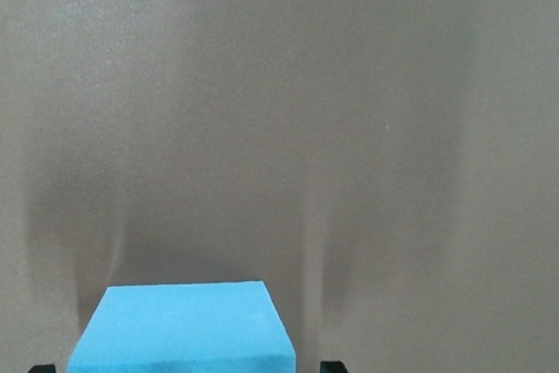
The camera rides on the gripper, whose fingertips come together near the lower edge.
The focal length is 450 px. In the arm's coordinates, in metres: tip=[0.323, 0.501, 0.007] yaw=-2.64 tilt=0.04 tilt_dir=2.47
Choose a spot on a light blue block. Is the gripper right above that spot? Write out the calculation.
Light blue block: at (181, 370)
Going straight down, the gripper lands at: (189, 370)
Error right in the picture: about 0.000 m
Error up in the picture: about 0.025 m
Picture right, in the arm's axes = (cos(yaw), sin(yaw)) = (cos(-2.64), sin(-2.64)) = (-0.877, -0.481)
Picture up, in the arm's axes = (-sin(yaw), cos(yaw)) = (0.481, -0.877)
Move = error right * picture right + error up * picture up = 0.000 * (-0.877, -0.481) + 0.025 * (0.481, -0.877) = (0.012, -0.022) m
Goal = tip + move = (0.323, 0.501) + (0.012, -0.022) = (0.335, 0.479) m
Distance to move = sqrt(0.012^2 + (-0.022)^2) = 0.025 m
Lined up (within 0.02 m)? 0.025 >= 0.02, so no
